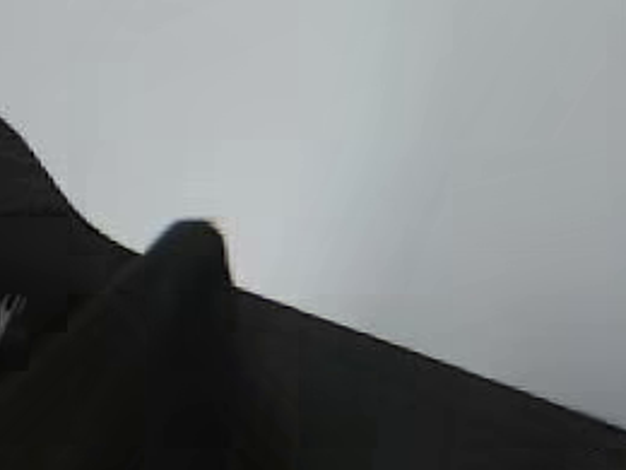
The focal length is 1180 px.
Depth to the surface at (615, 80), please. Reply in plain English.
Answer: The surface at (615, 80) appears at a camera distance of 33.5 cm.
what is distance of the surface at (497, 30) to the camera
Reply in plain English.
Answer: Along the camera's viewing axis, the surface at (497, 30) is 33.9 cm out.
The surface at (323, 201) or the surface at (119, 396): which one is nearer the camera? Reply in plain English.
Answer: Of the two, the surface at (323, 201) and the surface at (119, 396), the one nearest the camera is the surface at (119, 396).
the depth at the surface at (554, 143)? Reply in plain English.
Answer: Seen from the camera, the surface at (554, 143) lies at a depth of 33.5 cm.
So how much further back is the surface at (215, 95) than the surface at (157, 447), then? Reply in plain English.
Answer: The front-to-back separation from the surface at (157, 447) back to the surface at (215, 95) is 24.5 cm.
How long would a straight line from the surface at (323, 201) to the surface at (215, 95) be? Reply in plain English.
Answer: Taking depth into account, the surface at (323, 201) and the surface at (215, 95) are 4.4 cm apart.
